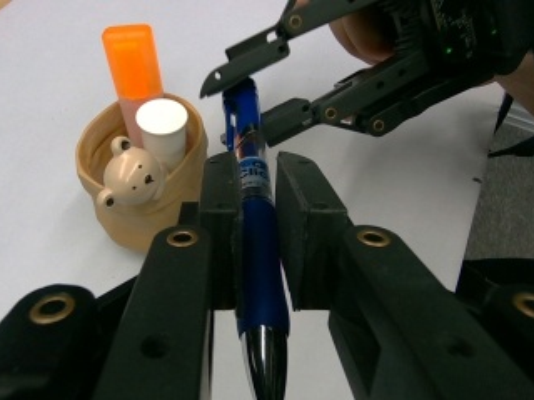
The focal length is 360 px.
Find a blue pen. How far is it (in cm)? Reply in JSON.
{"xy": [262, 314], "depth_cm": 8.2}
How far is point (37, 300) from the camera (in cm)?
6.2
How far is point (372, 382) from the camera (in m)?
0.062
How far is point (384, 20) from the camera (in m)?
0.175
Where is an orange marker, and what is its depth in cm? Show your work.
Location: (127, 39)
Endpoints: (117, 89), (159, 78)
Size in the image = sqrt((159 - 117)**2 + (89 - 78)**2) = 43 px
Physical size ~ 2.4 cm
Distance = focal length * physical size / size in the image = 360 * 2.4 / 43 = 20.1 cm
